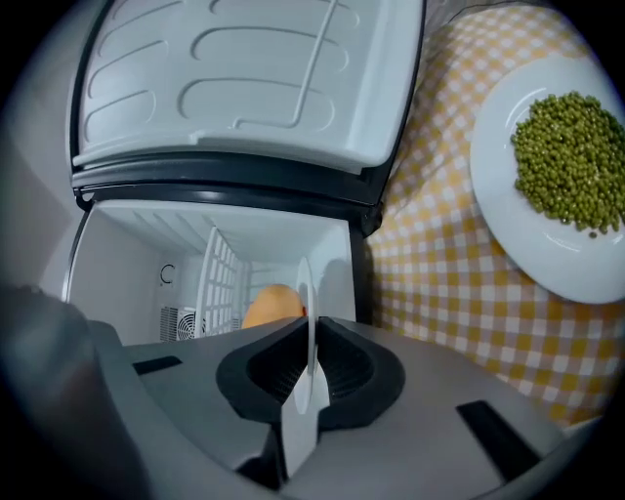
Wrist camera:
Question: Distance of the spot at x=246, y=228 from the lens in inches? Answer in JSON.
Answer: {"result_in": 7.7}

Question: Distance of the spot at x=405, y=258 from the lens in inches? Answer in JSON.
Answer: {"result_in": 6.0}

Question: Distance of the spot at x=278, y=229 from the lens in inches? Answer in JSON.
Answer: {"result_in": 8.0}

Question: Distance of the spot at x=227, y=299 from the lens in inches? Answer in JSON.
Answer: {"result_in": 10.1}

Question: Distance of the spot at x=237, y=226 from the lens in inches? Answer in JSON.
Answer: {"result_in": 7.5}

